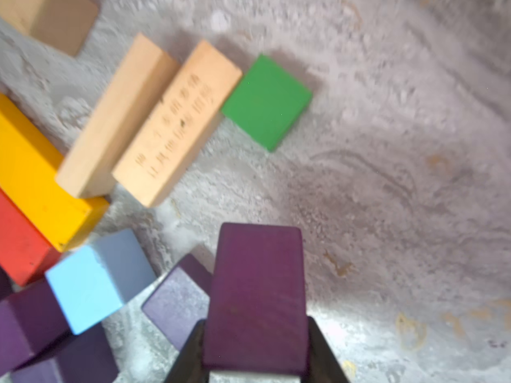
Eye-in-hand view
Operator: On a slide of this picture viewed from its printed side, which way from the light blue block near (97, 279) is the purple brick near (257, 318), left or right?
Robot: Right
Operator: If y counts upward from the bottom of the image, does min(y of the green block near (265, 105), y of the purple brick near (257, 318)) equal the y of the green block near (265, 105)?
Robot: No
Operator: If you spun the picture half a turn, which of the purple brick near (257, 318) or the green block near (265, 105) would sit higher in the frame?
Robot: The purple brick
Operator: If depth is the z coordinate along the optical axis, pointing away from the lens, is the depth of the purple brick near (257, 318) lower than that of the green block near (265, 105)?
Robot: Yes
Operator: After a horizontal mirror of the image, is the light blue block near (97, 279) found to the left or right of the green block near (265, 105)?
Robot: Right
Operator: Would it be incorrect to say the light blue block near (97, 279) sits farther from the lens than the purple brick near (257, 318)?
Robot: No
